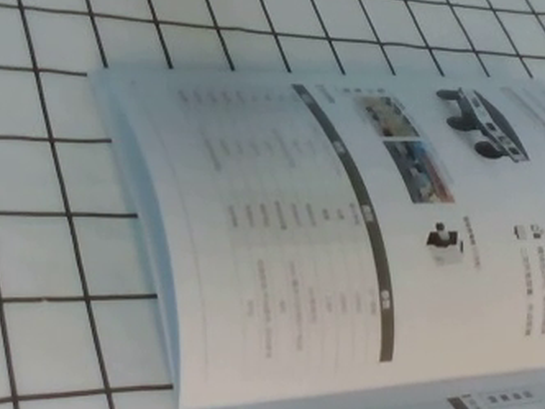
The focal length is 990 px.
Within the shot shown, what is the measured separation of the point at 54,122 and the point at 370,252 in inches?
6.81

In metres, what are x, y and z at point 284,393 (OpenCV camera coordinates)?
(0.006, 0.086, 0.450)

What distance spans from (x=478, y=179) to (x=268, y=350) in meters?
0.157

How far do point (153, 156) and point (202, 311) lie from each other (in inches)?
3.27

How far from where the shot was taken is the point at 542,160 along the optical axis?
0.557 metres

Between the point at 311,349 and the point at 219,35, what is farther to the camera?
the point at 219,35

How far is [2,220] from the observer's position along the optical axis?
45.9cm

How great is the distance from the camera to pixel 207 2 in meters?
0.613

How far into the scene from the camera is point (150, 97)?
0.525 m

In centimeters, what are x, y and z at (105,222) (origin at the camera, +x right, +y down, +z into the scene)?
(-8.1, 0.9, 48.1)

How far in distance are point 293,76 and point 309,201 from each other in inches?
4.44

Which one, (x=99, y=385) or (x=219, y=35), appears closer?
(x=99, y=385)

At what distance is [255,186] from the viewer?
480 millimetres

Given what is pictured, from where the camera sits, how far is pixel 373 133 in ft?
1.731

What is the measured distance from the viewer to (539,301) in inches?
20.59

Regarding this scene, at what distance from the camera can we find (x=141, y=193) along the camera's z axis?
47.8cm

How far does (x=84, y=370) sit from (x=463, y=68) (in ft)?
1.168

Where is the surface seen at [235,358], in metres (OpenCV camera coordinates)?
(-0.017, 0.069, 0.443)

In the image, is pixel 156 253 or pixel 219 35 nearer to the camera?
pixel 156 253

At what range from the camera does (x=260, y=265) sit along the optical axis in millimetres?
459

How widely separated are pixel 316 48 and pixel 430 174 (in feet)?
0.470
